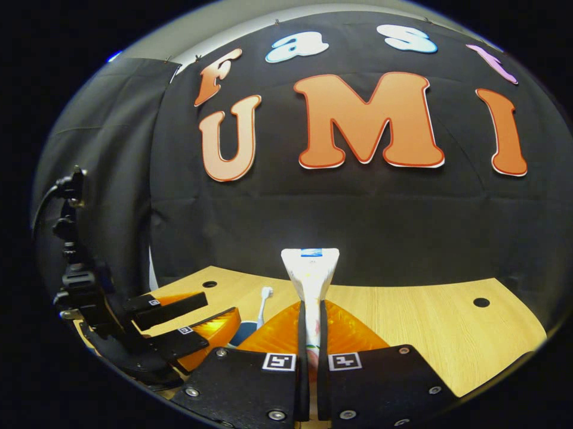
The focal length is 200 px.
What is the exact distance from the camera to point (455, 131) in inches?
11.16

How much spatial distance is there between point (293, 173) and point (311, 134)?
0.399 ft

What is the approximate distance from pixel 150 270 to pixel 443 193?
1.179m

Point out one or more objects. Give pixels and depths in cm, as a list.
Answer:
- toothpaste (311, 271): 14.8 cm

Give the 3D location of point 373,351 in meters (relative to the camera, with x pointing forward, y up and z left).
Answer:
(0.059, -0.065, -0.034)

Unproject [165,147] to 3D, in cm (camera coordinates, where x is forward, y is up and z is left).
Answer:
(74.1, 35.5, 56.3)

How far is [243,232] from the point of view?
0.640 m

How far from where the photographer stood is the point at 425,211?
0.375 m

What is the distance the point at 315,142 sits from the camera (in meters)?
0.449

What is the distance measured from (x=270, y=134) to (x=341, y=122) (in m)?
0.195

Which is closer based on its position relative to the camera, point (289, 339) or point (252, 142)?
point (289, 339)

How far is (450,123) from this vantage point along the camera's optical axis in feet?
0.925

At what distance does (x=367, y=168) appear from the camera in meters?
0.411

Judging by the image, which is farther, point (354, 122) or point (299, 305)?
point (354, 122)

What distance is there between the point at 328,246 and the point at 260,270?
270 mm

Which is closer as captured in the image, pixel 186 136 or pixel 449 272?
pixel 449 272

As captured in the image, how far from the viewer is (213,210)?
2.256ft

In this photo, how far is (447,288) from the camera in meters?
0.387
